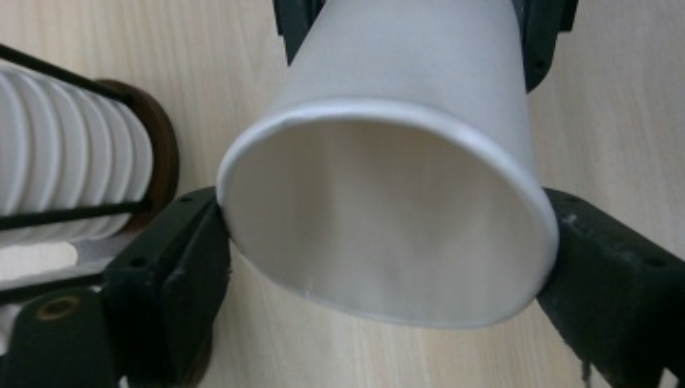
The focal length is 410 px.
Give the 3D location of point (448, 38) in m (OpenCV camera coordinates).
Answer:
(0.019, -0.028, 0.072)

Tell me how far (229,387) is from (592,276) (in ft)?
0.713

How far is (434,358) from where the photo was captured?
20.4 centimetres

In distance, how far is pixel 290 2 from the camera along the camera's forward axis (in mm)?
113

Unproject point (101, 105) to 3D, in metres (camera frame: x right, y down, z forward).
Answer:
(-0.127, -0.047, 0.215)

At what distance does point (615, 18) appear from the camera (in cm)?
18.5

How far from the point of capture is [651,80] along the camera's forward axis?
181 millimetres

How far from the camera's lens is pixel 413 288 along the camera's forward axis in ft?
0.323

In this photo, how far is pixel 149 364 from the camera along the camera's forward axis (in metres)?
0.066

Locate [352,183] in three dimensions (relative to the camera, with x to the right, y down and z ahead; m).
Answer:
(0.003, -0.003, 0.107)

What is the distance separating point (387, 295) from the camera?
100 millimetres

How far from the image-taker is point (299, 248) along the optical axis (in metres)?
0.100

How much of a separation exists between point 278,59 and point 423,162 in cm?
15.2

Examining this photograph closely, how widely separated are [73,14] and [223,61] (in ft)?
0.406

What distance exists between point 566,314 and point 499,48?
0.051 meters

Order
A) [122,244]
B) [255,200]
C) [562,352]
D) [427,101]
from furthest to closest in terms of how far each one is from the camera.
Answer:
[122,244] > [562,352] > [255,200] > [427,101]

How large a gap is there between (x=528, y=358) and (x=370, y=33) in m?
0.178

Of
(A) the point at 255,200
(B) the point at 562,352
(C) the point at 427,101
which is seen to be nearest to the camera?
(C) the point at 427,101

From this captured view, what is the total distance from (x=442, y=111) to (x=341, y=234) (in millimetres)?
53

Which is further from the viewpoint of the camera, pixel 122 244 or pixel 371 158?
pixel 122 244

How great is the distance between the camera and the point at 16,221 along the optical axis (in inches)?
6.59

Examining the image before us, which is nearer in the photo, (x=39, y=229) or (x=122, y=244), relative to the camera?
(x=39, y=229)

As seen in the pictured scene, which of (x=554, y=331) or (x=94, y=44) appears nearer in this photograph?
(x=554, y=331)
